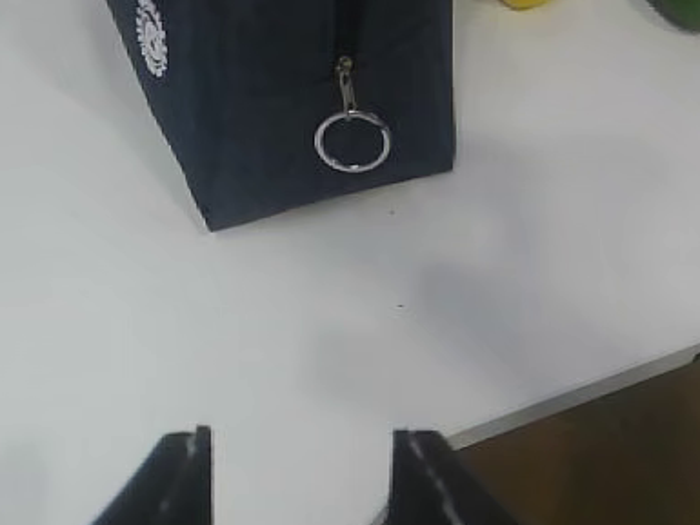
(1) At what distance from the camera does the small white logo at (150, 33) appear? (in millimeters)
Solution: ~425mm.
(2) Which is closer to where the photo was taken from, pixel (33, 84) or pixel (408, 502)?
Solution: Pixel (408, 502).
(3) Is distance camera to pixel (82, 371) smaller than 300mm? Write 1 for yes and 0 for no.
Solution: 0
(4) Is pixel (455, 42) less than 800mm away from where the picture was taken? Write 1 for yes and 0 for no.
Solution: 1
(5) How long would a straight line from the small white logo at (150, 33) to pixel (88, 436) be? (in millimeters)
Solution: ~192mm.
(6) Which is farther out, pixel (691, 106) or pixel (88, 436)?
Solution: Pixel (691, 106).
